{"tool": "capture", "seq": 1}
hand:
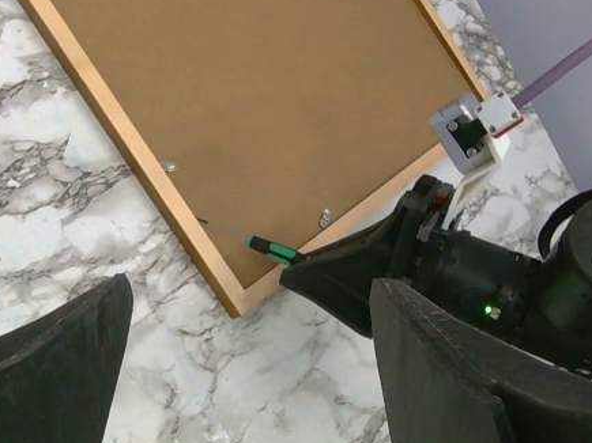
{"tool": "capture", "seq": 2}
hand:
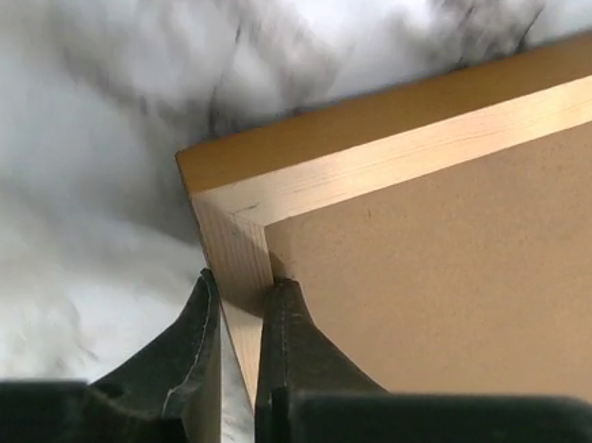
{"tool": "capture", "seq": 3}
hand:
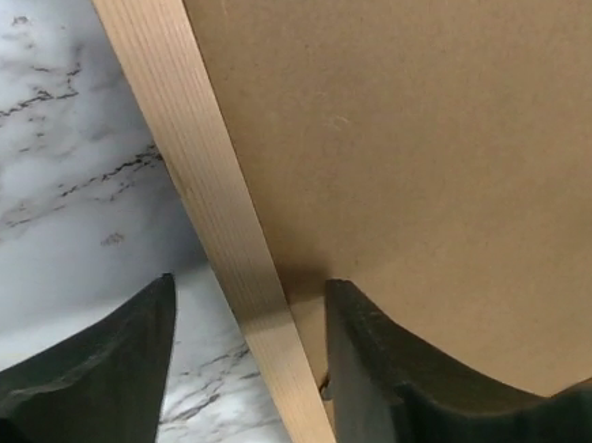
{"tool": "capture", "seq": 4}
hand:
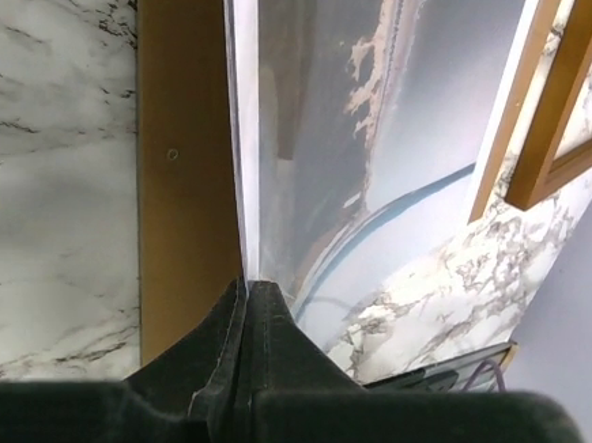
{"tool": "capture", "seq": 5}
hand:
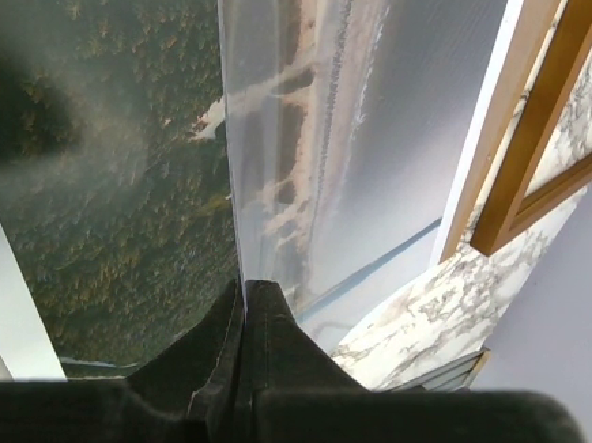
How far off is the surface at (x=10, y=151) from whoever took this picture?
About 15 cm.
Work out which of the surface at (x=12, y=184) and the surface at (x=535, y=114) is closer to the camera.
The surface at (x=12, y=184) is nearer.
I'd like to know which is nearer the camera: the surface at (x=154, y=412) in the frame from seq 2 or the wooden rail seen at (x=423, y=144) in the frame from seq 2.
Should be the surface at (x=154, y=412) in the frame from seq 2.
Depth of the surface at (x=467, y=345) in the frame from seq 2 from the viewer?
Its depth is about 22 cm.
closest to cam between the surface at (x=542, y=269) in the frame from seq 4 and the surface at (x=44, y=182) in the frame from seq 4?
Should be the surface at (x=44, y=182) in the frame from seq 4.
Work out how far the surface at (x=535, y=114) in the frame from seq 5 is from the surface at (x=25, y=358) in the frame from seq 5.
I'd say 36 cm.
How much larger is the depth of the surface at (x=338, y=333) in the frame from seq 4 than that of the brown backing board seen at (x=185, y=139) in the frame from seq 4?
Just about 17 cm.
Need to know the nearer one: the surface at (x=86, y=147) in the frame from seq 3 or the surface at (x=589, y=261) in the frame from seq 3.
The surface at (x=86, y=147) in the frame from seq 3, I think.
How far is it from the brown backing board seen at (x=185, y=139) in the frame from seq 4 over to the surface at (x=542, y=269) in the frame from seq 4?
About 63 cm.
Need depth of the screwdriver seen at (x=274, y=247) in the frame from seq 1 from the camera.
40 cm or so.
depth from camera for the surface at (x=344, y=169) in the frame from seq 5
Maybe 26 cm.
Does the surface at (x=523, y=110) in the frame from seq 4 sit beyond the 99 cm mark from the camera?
No
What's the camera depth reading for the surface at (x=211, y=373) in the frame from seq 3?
The camera is 18 cm from the surface at (x=211, y=373) in the frame from seq 3.
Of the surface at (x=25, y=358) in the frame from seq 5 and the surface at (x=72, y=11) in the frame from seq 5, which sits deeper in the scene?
The surface at (x=25, y=358) in the frame from seq 5, by depth.
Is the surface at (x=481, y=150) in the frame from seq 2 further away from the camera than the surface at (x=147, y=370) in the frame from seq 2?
Yes
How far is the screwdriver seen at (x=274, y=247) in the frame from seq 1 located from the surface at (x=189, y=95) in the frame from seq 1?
About 16 cm apart.
